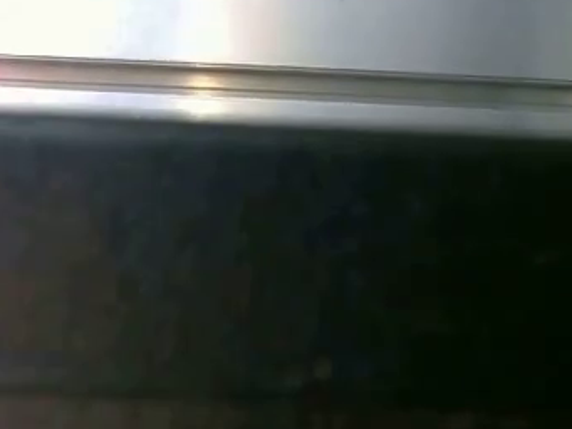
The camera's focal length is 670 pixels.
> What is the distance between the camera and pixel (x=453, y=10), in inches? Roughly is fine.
7 inches
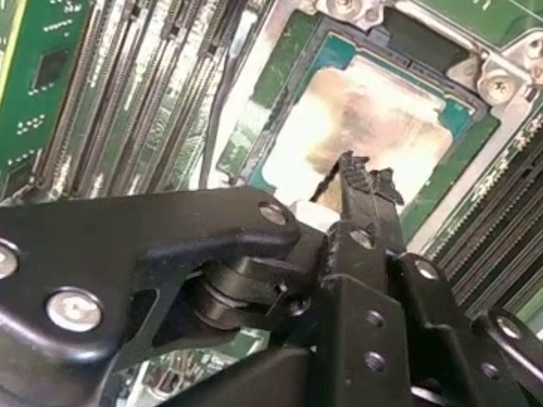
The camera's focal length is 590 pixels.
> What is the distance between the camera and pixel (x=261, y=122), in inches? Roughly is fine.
7 inches
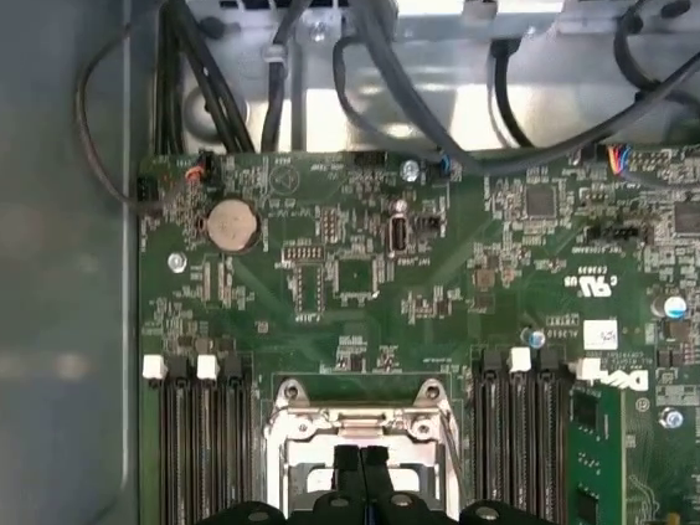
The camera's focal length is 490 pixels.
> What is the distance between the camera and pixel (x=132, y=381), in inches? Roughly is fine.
8 inches
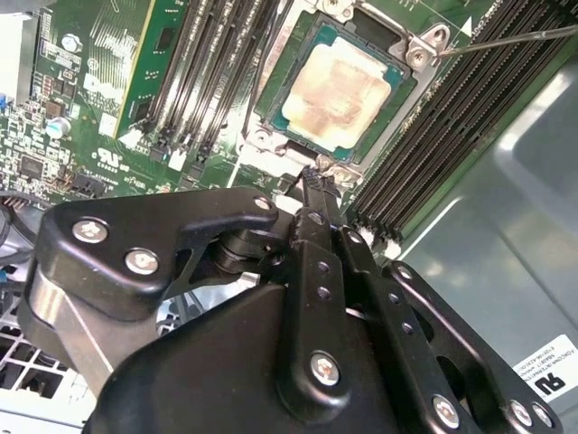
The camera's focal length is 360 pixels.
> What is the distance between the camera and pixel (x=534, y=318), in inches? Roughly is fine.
6 inches
